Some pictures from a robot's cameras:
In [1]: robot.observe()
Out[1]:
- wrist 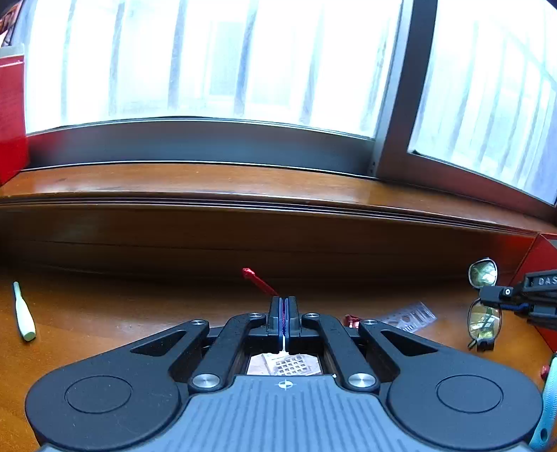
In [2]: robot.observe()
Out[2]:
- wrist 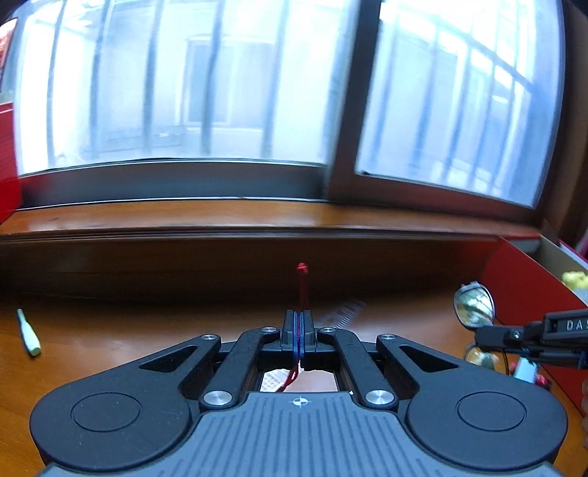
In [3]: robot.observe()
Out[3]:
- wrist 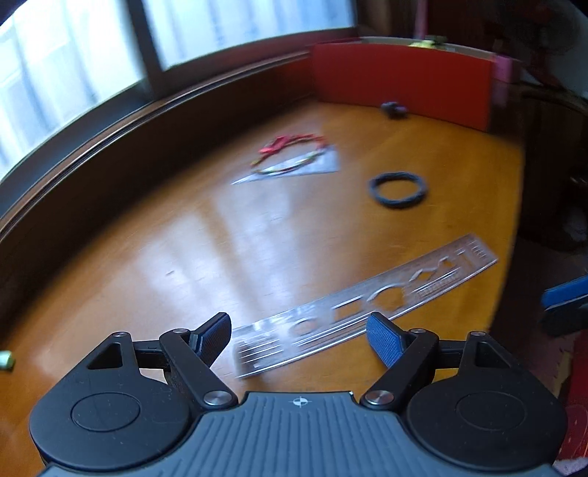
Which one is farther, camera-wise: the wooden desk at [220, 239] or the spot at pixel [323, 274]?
wooden desk at [220, 239]
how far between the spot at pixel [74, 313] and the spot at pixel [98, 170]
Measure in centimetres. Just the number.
19.4
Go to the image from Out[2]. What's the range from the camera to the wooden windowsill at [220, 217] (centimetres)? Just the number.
33.1
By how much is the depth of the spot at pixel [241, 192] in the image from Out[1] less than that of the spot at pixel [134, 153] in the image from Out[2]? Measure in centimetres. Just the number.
18.7
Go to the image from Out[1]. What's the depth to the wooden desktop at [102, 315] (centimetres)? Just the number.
20.9
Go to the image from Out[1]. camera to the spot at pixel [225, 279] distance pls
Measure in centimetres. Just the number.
28.1
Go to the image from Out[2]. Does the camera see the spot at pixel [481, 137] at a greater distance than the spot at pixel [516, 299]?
Yes
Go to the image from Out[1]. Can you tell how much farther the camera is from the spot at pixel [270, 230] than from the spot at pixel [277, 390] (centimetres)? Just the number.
20.5
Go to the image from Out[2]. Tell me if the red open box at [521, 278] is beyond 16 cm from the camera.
Yes
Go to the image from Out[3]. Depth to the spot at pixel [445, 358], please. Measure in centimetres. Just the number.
8.8
